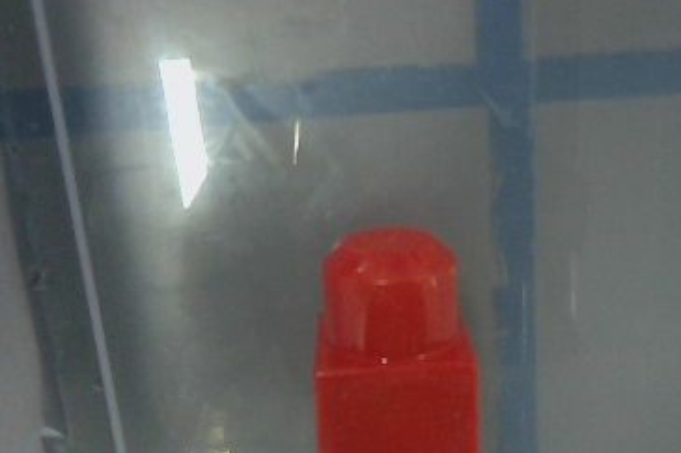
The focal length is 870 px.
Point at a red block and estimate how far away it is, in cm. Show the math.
Location: (396, 364)
Edges: (316, 389), (476, 381)
Span in pixels = √((476 − 316)² + (389 − 381)²) = 160 px
True span ≈ 3.0 cm
Distance = focal length × true span / span in pixels = 870 × 3.0 / 160 = 16.3 cm
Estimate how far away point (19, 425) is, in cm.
19.0
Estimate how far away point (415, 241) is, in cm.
17.0
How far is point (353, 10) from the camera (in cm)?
17.7
